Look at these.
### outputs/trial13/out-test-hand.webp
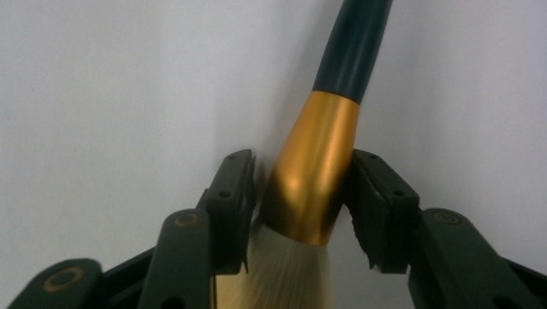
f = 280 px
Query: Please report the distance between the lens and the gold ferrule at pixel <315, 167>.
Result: 0.083 metres
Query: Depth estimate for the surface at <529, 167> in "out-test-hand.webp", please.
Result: 0.110 metres
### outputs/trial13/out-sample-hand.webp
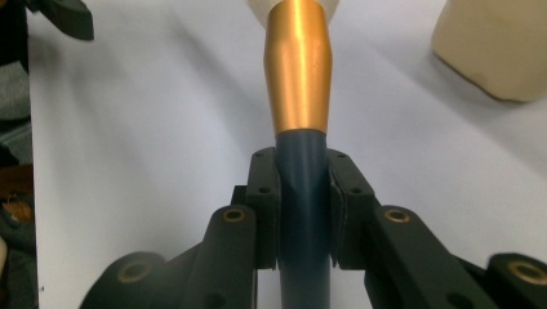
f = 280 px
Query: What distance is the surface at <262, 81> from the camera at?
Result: 0.219 metres
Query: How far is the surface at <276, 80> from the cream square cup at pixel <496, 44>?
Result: 0.160 metres
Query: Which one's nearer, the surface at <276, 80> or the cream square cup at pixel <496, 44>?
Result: the surface at <276, 80>
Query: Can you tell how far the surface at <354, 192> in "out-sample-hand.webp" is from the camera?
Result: 0.068 metres
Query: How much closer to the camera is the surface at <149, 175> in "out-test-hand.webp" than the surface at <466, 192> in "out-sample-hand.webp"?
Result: 0.050 metres
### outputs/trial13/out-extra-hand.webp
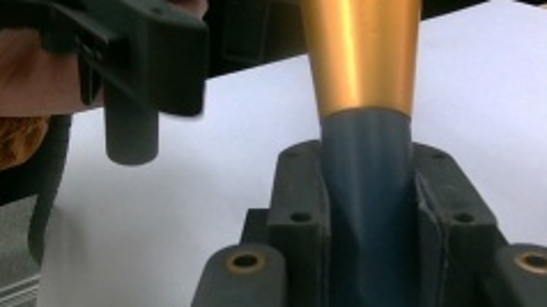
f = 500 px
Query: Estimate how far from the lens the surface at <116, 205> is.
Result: 0.347 metres
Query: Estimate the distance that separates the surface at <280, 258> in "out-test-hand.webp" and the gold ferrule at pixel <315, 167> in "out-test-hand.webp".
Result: 0.028 metres
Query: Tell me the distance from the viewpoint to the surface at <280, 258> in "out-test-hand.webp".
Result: 0.071 metres
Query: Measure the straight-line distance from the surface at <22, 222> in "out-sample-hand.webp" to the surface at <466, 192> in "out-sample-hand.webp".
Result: 0.364 metres
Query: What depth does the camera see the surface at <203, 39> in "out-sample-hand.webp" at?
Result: 0.254 metres
